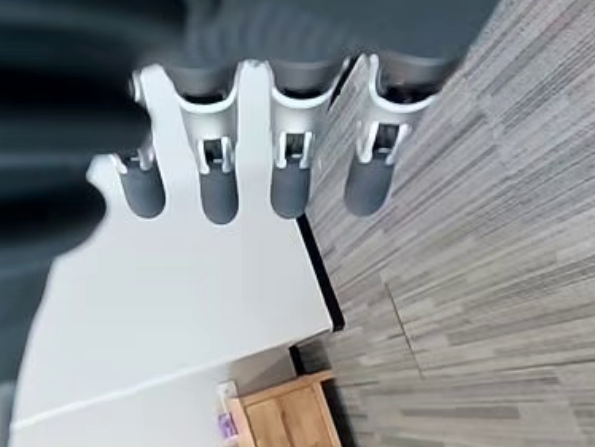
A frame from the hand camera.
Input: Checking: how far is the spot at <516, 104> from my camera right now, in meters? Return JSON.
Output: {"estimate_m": 0.972}
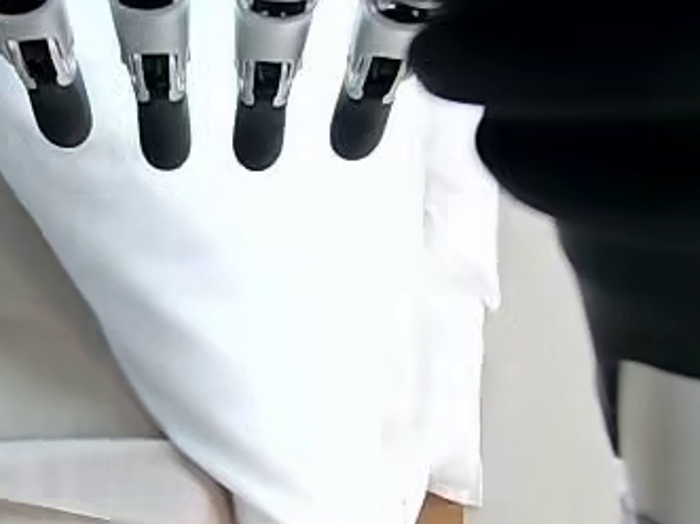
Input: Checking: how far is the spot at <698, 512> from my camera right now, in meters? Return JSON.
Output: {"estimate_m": 0.108}
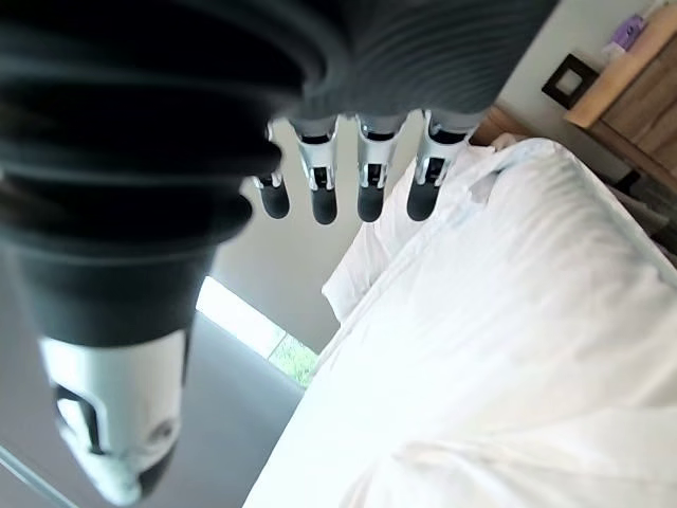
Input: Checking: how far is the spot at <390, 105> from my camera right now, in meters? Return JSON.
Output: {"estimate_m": 0.082}
